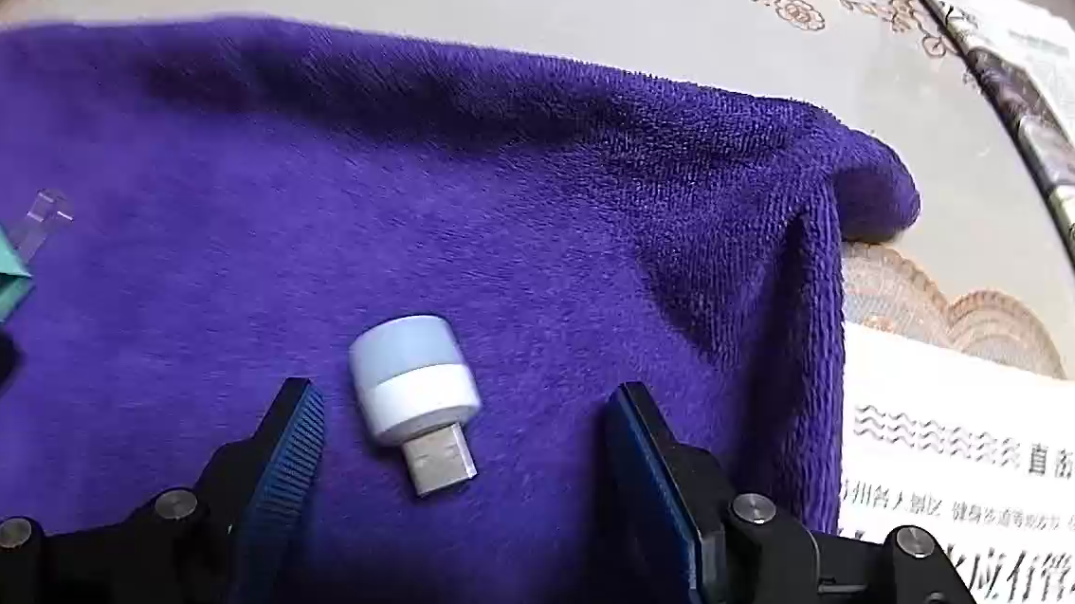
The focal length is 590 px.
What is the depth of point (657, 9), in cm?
21.0
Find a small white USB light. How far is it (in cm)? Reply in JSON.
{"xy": [413, 393], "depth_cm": 10.9}
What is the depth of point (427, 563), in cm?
11.0
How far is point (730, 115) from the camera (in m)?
0.129
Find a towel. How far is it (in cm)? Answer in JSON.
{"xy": [453, 186], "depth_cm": 15.9}
